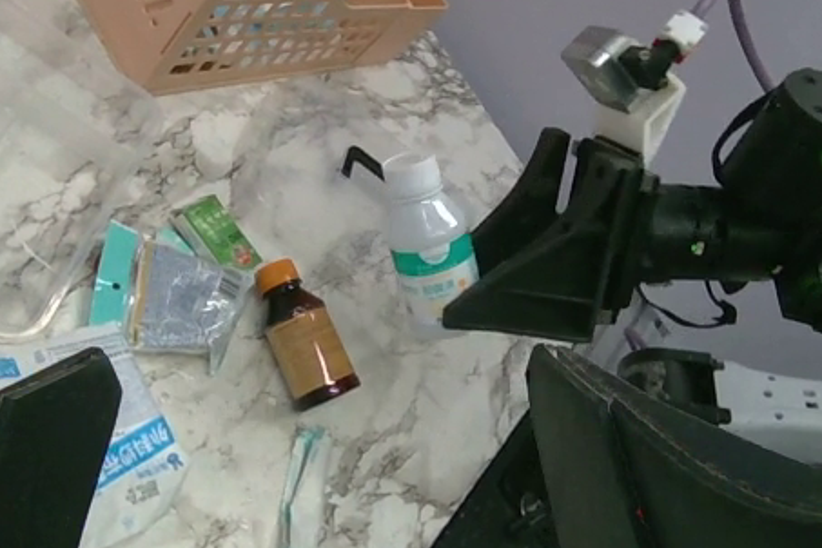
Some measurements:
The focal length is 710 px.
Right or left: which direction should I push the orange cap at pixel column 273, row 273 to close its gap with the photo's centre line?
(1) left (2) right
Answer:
2
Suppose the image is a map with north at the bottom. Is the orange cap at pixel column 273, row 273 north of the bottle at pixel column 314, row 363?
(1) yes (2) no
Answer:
2
